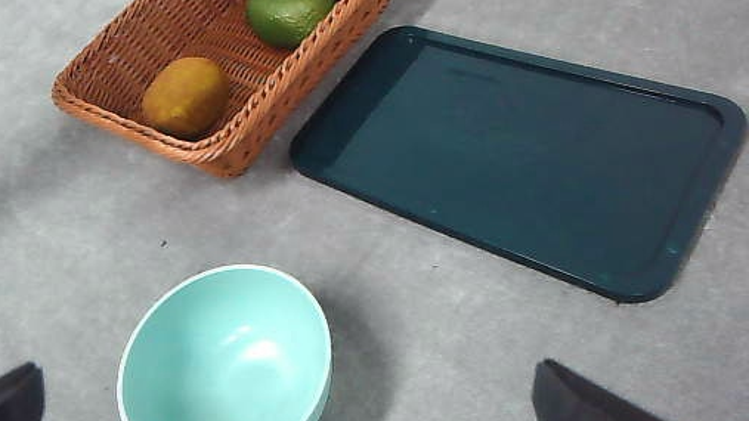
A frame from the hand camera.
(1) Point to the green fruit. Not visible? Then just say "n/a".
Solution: (x=290, y=9)
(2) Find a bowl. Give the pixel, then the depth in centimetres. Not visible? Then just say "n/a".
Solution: (x=226, y=371), 40.4 cm
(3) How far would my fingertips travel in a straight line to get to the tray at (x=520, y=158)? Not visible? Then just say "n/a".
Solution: 36.0 cm
